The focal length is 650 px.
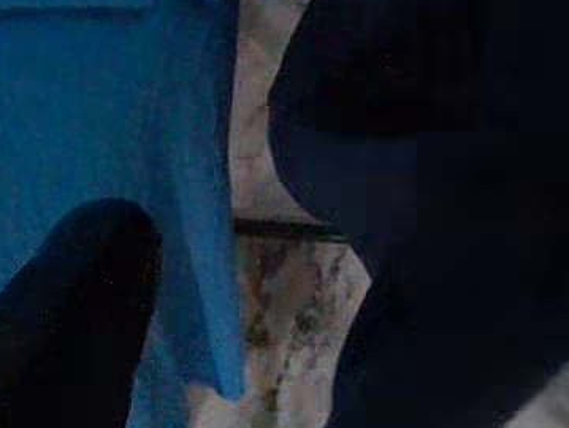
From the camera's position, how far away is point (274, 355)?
779mm

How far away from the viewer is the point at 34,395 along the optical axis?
0.210 feet

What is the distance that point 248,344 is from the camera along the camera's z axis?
2.573 ft

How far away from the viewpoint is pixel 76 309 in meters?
0.073

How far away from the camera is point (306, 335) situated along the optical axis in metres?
0.795

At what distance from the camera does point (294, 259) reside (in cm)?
85.5

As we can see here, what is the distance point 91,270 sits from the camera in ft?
0.252

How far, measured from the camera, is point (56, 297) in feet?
0.235

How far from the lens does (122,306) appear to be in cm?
8.8
